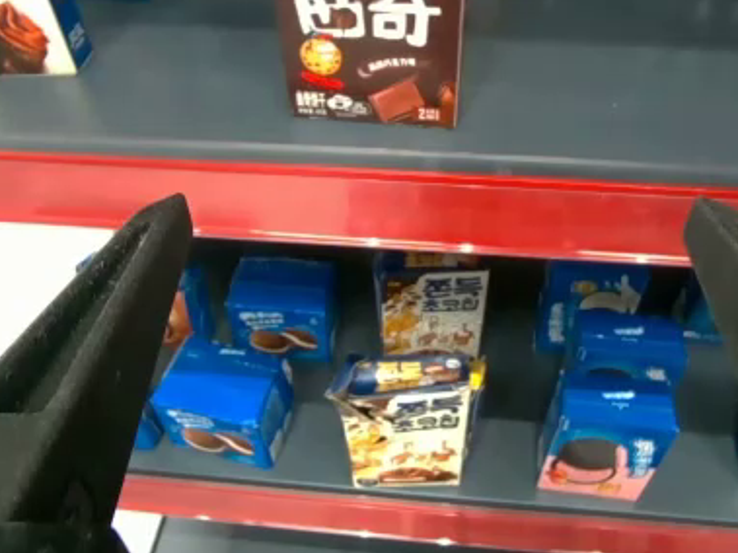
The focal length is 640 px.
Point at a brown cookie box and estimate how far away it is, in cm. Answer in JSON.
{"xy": [363, 8], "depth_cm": 29.6}
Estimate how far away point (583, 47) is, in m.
0.393
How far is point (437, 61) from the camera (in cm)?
30.8
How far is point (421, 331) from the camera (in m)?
0.657
